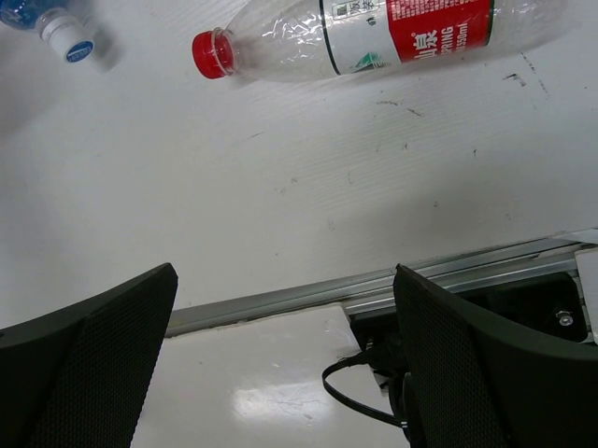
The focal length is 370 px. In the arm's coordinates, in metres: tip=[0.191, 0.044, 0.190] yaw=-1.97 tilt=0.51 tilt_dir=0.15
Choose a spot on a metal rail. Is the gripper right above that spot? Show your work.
Metal rail: pixel (448, 272)
Where the gripper would land: (353, 159)
Error right in the picture: about 0.092 m
Error up in the picture: about -0.097 m
Picture right, in the arm's axes = (cos(yaw), sin(yaw)) = (cos(-1.97), sin(-1.97)) = (-0.389, -0.921)
Picture up, in the arm's axes = (-sin(yaw), cos(yaw)) = (0.921, -0.389)
Move = error right * picture right + error up * picture up = 0.092 * (-0.389, -0.921) + (-0.097) * (0.921, -0.389) = (-0.125, -0.047) m
Target = tip + move = (0.191, 0.044) + (-0.125, -0.047) = (0.066, -0.003) m
Length of the move = sqrt((-0.125)^2 + (-0.047)^2) = 0.134 m
Lined up (within 0.02 m)? 0.134 >= 0.02, so no
